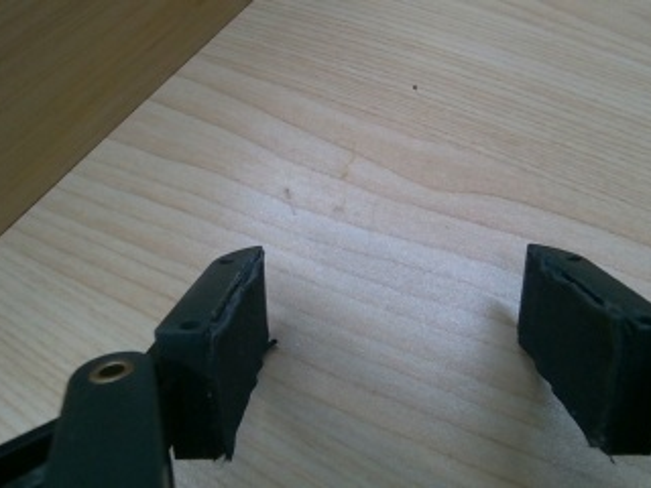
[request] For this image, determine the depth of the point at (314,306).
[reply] 11.1cm
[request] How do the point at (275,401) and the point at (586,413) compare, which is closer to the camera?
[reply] the point at (586,413)
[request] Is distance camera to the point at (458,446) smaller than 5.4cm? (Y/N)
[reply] N
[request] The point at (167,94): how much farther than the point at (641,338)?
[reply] 9.5cm
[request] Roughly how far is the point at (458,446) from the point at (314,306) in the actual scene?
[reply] 4.6cm
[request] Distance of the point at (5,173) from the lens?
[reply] 12.2cm
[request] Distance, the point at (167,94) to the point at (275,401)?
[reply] 10.9cm
